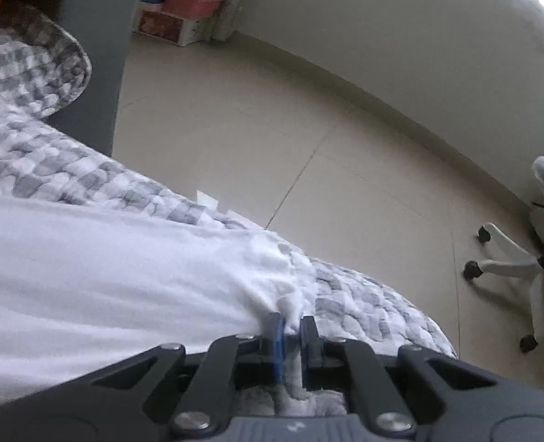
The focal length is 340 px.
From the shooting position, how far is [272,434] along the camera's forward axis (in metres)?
0.050

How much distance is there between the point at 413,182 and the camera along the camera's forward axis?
1318 millimetres

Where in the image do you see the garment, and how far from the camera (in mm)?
(84, 265), 147 mm

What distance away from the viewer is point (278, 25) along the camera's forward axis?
1.633 m

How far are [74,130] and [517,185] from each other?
207.3cm

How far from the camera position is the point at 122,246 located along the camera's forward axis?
0.544 ft

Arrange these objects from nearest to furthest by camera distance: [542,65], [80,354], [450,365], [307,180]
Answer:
[450,365], [80,354], [307,180], [542,65]

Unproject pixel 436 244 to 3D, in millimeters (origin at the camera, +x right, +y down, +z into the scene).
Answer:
(549, 75, 1054)

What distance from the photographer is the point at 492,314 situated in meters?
0.902

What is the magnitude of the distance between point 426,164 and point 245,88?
91.0 cm

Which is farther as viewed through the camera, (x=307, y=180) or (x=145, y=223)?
(x=307, y=180)

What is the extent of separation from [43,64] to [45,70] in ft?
0.035

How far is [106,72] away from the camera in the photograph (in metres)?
0.515

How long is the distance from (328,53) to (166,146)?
1.152 meters

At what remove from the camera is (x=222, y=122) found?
110.2cm

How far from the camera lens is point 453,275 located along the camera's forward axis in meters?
0.969

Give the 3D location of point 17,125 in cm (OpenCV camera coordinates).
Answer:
(-21.0, -8.1, 21.7)

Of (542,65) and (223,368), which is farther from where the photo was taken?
(542,65)
